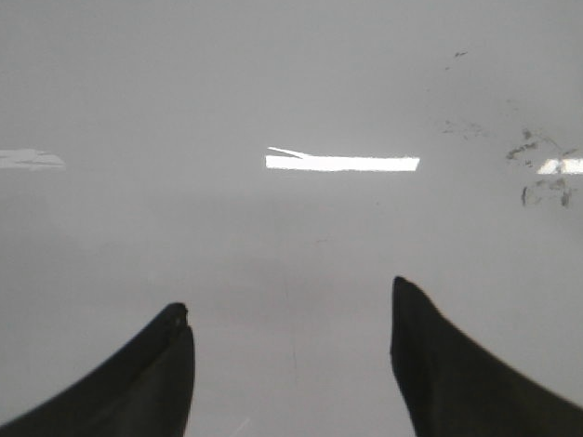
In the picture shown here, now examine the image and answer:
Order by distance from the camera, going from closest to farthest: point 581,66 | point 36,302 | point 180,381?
1. point 180,381
2. point 581,66
3. point 36,302

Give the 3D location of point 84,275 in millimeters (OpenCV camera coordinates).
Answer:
(-169, 46, 374)

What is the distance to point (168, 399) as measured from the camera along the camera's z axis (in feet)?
0.312

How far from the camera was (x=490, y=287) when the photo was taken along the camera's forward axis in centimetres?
36.4

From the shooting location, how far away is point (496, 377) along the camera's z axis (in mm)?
77

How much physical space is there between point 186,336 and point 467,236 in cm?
30.2

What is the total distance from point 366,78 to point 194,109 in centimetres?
13.7

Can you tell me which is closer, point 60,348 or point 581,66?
point 581,66

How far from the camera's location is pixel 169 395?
0.314 ft

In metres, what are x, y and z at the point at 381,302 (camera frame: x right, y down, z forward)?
(0.071, 0.066, 0.365)

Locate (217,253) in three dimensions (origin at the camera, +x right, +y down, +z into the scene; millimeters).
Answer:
(-60, 28, 367)

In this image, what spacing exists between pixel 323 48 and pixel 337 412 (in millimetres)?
287

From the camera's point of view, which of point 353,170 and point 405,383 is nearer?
point 405,383

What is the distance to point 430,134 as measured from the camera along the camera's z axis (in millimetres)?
357

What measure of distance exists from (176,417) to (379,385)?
29.9cm

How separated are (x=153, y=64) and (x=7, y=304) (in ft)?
0.756

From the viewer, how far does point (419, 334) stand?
3.76 inches

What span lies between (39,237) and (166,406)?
0.333 metres

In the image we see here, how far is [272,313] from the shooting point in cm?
36.9

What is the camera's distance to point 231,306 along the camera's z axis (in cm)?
36.9

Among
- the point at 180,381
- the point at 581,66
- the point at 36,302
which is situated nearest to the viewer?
the point at 180,381

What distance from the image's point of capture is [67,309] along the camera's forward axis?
1.237 ft
